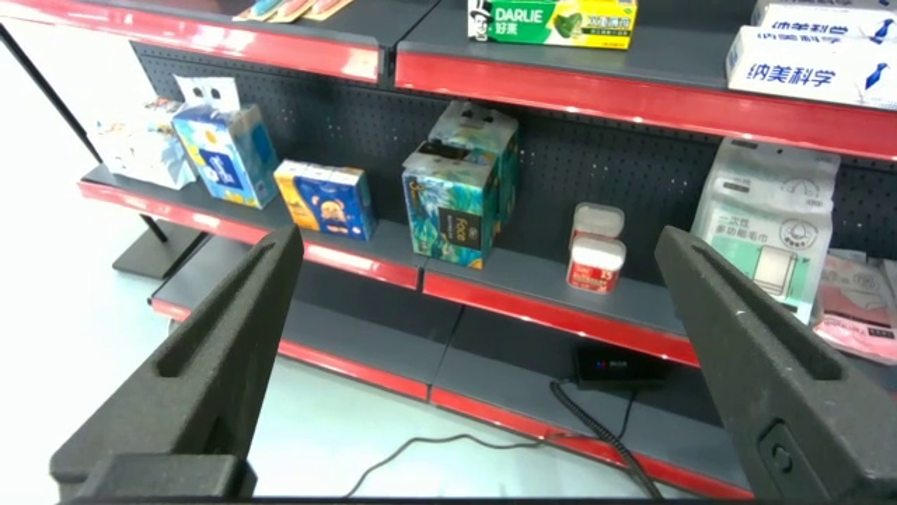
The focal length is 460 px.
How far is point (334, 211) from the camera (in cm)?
81.8
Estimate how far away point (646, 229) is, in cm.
86.9
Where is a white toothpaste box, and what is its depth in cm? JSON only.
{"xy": [815, 68], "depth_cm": 41.6}
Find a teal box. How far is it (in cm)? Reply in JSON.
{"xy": [226, 139], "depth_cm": 80.4}
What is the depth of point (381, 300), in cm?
116.3
